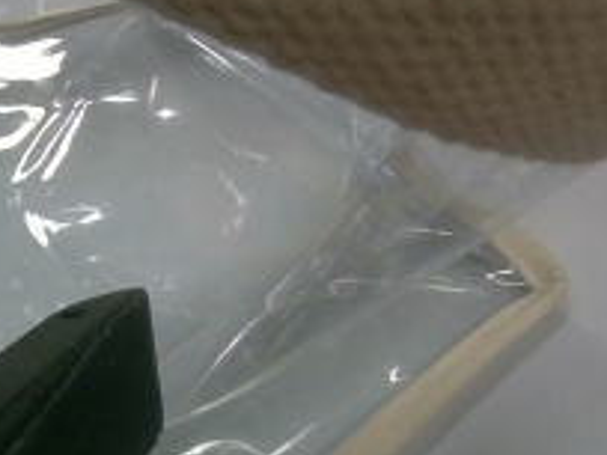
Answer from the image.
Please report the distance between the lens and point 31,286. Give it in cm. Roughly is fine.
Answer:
18 cm
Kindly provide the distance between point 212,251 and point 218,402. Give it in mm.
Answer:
52 mm
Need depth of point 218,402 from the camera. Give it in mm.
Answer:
156 mm
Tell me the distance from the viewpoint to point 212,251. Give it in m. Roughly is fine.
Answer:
0.19 m
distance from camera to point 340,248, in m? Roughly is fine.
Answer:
0.19 m
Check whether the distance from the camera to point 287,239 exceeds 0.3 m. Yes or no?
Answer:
No
